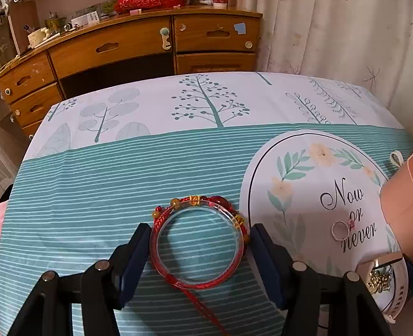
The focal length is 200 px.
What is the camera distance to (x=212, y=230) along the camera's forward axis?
0.125m

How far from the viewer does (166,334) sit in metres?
0.080

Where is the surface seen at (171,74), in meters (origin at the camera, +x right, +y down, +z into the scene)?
(-0.138, -0.379, 0.716)

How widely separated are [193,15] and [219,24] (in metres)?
0.101

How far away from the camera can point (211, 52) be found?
676mm

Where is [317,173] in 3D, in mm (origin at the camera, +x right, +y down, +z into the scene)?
(101, 4, 158)

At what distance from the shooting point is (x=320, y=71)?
44.5 centimetres

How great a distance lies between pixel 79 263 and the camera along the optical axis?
10.2cm

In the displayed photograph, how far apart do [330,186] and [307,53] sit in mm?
484

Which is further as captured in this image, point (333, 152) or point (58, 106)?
point (58, 106)

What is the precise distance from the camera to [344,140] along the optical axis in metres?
0.192

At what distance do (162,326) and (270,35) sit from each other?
0.825m

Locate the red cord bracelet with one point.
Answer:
(197,243)

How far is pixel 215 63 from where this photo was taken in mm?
711

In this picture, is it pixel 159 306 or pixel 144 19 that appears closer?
pixel 159 306

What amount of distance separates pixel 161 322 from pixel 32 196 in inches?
6.45

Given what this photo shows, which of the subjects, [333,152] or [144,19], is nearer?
[333,152]

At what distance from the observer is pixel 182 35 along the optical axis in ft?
1.941
